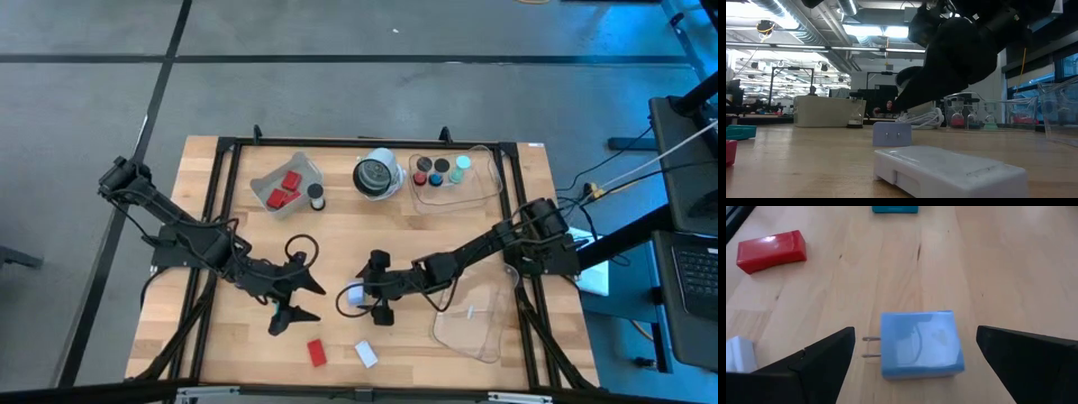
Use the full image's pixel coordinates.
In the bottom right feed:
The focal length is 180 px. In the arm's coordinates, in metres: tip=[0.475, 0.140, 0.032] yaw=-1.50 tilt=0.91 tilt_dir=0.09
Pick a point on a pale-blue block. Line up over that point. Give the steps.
Pale-blue block: at (921, 343)
Where the gripper would land: (917, 343)
Gap right in the image ~ 0.004 m
Gap up in the image ~ 0.001 m
Image right, in the arm's axes = (cos(yaw), sin(yaw)) = (cos(-1.50), sin(-1.50)) = (0.071, -0.997)
Image up, in the arm's axes = (-sin(yaw), cos(yaw)) = (0.997, 0.071)
Move = gap right * image right + gap up * image up = 0.004 * (0.071, -0.997) + 0.001 * (0.997, 0.071) = (0.001, -0.004) m
Goal = tip + move = (0.475, 0.140) + (0.001, -0.004) = (0.476, 0.136) m
Length of the move = sqrt(0.001**2 + (-0.004)**2) = 0.004 m
Lined up already (within 0.02 m)? 0.004 < 0.02, so yes
